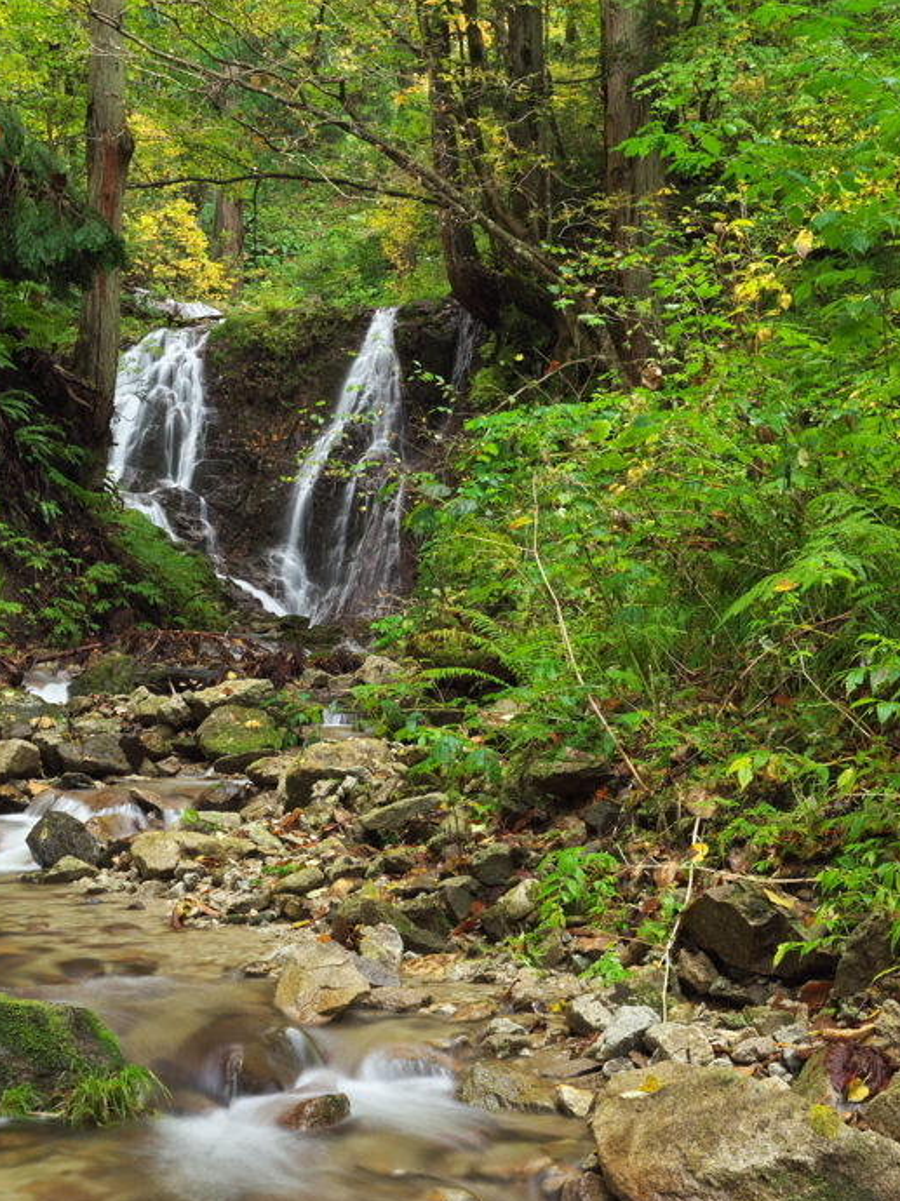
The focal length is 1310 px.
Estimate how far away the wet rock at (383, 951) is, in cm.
528.5
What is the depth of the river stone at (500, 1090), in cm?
412.1
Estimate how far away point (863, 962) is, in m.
4.055
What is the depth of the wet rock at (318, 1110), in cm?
410.5
